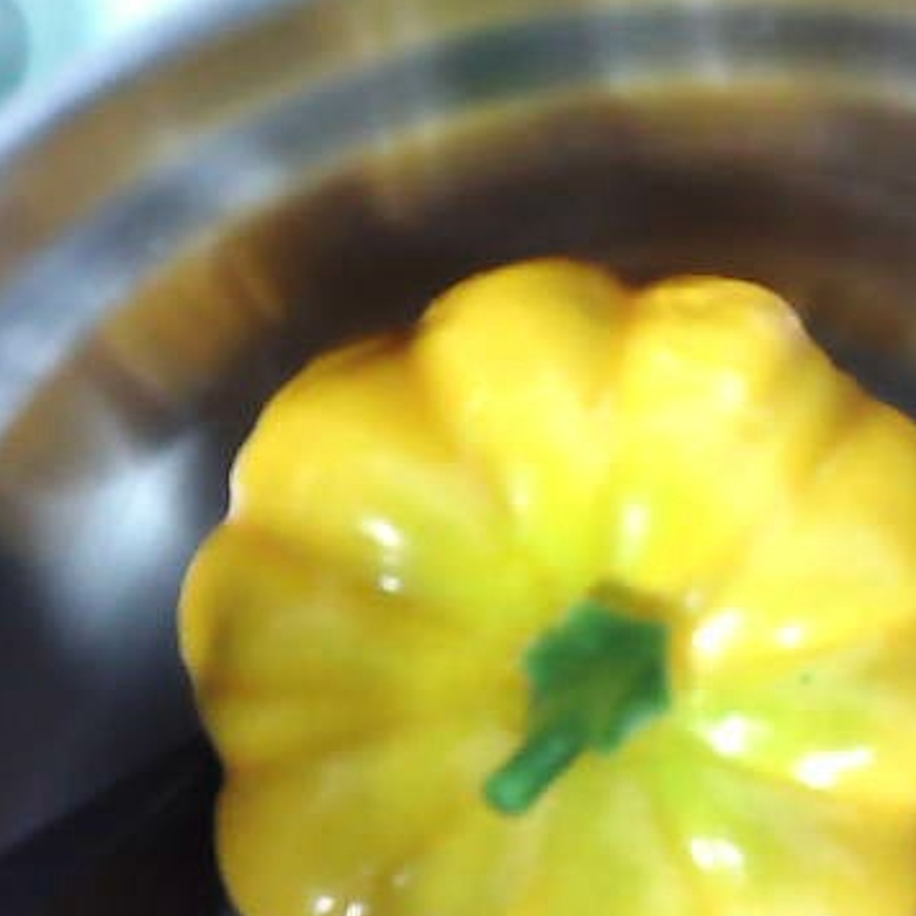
In the wrist cam, what up/down offset separates the end effector's pointing axis from the yellow-orange pumpkin?
Measured in the wrist cam image, the yellow-orange pumpkin's vertical distance from the end effector's aim line is 0.021 m up.

